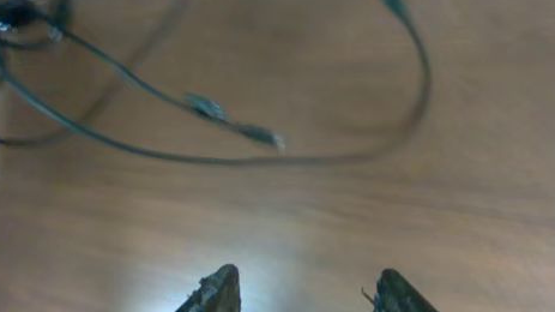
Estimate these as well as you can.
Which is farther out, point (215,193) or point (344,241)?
point (215,193)
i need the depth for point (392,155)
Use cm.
37.0
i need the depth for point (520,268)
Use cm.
30.3
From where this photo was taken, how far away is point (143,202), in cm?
57.7
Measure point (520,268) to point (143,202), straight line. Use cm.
47.7
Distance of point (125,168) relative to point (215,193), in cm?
18.5
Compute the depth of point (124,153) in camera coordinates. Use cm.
60.9
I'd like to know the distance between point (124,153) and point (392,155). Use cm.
41.7
